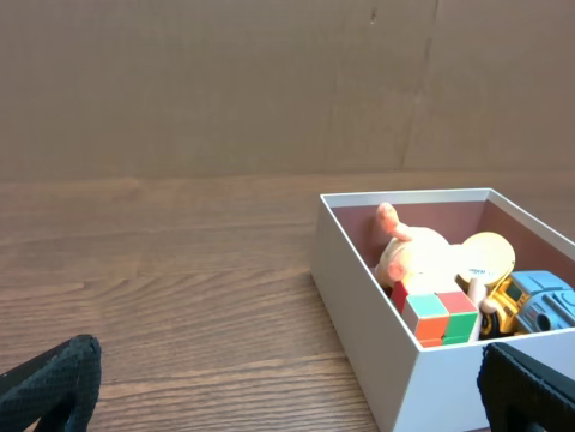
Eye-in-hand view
If I drew a straight line from the surface at (134, 286) to the surface at (164, 353), how long would it be? Tell me briefly.
=> The Euclidean distance from the surface at (134, 286) to the surface at (164, 353) measures 9.3 centimetres.
If I drew a straight line from the surface at (212, 318) to the surface at (307, 276), how long would it be? Tell me briefly.
=> The Euclidean distance from the surface at (212, 318) to the surface at (307, 276) measures 10.9 centimetres.
If I drew a straight line from the surface at (301, 271) to the surface at (454, 339), how long would it be? Tell me briefly.
=> The Euclidean distance from the surface at (301, 271) to the surface at (454, 339) measures 16.3 centimetres.
How far does the surface at (212, 318) lie from the point of view of this shot? Tell me briefly.
=> The surface at (212, 318) lies at roughly 34.2 centimetres from the camera.
